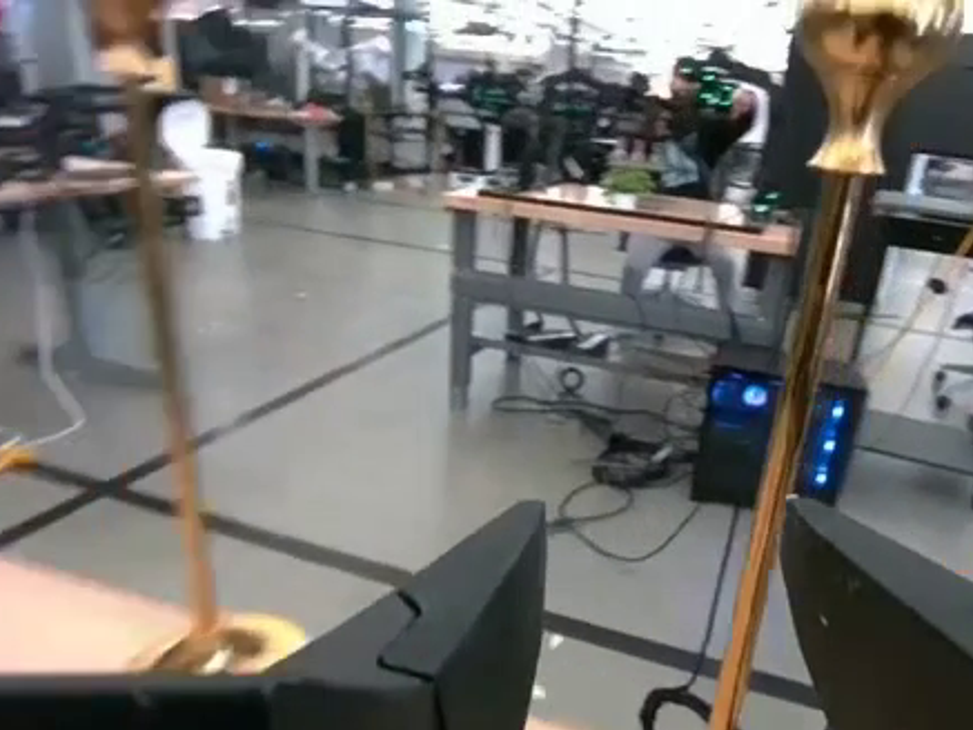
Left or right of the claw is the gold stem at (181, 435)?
Left.
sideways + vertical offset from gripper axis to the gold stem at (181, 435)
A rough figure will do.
Left: 0.13 meters, down: 0.03 meters.
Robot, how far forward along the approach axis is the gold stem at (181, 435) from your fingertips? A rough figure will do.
~0.10 meters.
